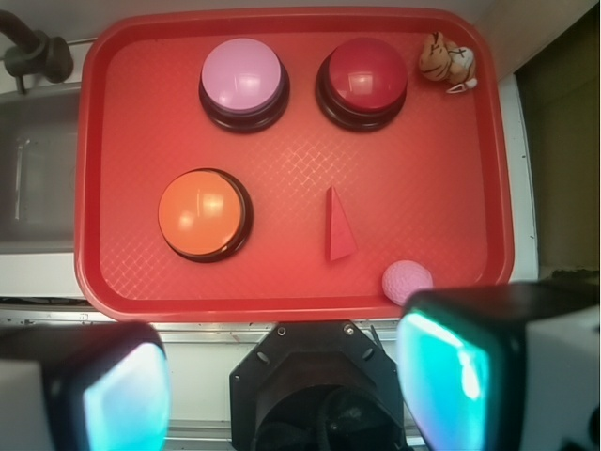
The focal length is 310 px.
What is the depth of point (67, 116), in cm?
31.2
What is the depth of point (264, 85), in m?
0.270
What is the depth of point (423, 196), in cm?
29.4
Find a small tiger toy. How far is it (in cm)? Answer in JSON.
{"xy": [447, 62], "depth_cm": 27.9}
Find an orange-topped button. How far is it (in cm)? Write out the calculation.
Position in the image: (203, 213)
Endpoints: (158, 215), (252, 215)
Size in the image = 252 − 158 = 94 px
Actual size ≈ 7.9 cm
Depth = focal length × actual size / size in the image = 310 × 7.9 / 94 = 26.1 cm
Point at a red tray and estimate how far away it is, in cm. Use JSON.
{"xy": [432, 169], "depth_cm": 29.6}
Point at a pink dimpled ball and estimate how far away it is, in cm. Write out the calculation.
Position in the image: (407, 280)
Endpoints: (384, 292), (424, 268)
Size in the image = √((424 − 384)² + (292 − 268)²) = 47 px
Actual size ≈ 4.2 cm
Depth = focal length × actual size / size in the image = 310 × 4.2 / 47 = 27.7 cm
